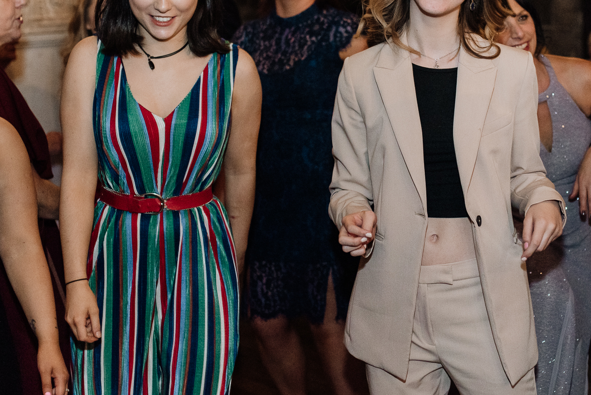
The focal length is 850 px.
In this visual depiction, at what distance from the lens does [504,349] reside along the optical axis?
179 cm

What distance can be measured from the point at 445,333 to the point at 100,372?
2.77ft

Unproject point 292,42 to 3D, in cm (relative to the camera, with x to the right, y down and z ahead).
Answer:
(-1, -51, 280)

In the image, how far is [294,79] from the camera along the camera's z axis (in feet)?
8.94

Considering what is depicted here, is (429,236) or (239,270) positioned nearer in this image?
(429,236)

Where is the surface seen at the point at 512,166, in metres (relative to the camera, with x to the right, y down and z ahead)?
(0.49, -0.07, 1.91)

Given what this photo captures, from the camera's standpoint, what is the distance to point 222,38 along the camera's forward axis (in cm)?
247

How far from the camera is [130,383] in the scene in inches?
81.5

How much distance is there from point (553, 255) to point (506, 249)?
67cm

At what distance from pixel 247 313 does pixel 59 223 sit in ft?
3.12

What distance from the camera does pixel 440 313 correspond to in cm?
183

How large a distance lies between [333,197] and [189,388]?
1.98 feet

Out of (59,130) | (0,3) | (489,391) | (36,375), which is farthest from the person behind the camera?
(59,130)

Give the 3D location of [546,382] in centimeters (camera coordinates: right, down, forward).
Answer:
(69, 51, 232)

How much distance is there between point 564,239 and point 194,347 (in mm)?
1150

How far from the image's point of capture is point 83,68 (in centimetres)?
204

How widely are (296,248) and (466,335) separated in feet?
3.41

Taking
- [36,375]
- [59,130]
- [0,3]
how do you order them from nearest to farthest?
[36,375] < [0,3] < [59,130]

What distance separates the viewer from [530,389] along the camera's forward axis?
1.86 m

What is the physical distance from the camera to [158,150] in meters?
2.04

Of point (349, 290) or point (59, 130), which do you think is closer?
point (349, 290)

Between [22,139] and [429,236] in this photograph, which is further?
[22,139]

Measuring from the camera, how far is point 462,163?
180cm
